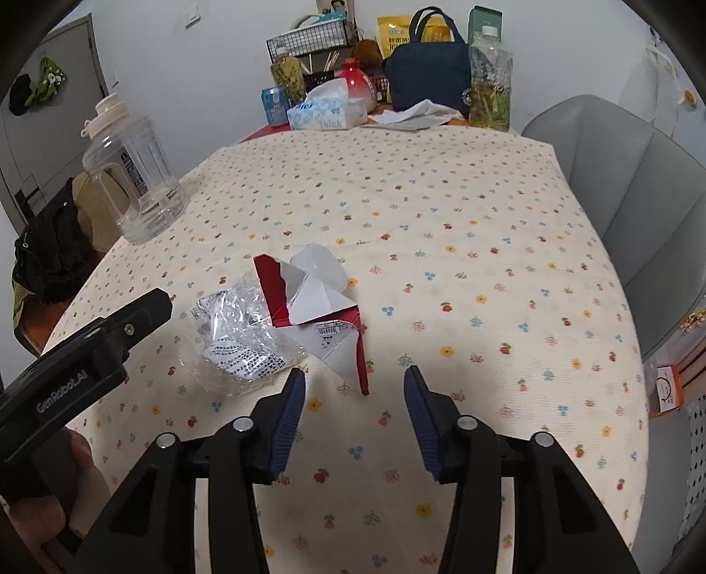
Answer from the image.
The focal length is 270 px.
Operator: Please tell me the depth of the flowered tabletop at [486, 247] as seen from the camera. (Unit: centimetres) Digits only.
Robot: 19.6
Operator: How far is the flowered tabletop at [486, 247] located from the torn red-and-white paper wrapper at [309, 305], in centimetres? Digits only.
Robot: 15.0
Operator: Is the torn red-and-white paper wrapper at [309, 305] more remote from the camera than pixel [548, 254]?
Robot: No
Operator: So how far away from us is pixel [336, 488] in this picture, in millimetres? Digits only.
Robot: 109
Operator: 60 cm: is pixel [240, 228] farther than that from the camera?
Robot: No
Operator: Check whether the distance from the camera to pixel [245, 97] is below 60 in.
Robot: Yes
